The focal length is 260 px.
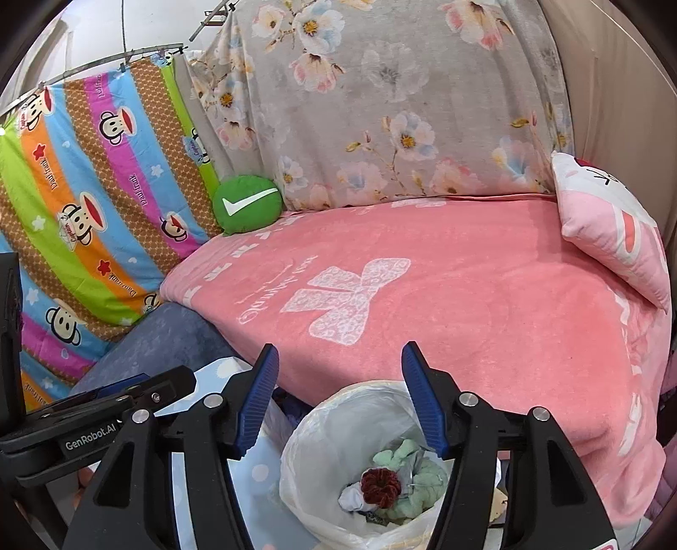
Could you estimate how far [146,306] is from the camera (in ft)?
3.06

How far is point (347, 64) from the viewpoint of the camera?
638mm

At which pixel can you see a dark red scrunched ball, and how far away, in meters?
(377, 485), 0.345 meters

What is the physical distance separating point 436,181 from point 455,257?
1.306 feet

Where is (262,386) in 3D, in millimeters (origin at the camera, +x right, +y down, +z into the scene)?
(-32, 41, 97)

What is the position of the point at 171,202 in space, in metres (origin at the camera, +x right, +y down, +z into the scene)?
(-0.770, -0.371, 0.971)

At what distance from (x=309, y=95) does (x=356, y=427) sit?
1.02 m

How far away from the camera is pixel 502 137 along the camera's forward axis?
575 mm

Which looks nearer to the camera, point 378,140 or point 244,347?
point 244,347

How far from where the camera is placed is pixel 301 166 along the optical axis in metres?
1.03

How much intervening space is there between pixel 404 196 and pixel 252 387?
3.080 ft

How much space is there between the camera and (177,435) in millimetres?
63

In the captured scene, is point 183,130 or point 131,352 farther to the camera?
point 183,130

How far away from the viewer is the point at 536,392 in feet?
0.81

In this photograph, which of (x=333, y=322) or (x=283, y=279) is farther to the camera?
(x=283, y=279)

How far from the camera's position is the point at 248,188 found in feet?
3.88

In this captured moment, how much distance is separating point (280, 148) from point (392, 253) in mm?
738

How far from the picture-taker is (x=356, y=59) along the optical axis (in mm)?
609
